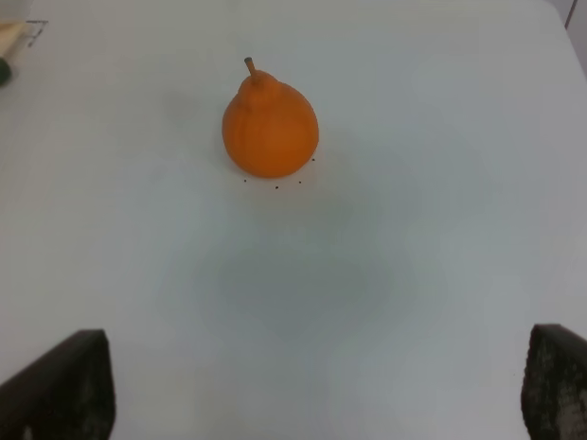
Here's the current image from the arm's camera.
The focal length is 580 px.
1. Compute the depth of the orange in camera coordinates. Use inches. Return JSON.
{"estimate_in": 17.9}
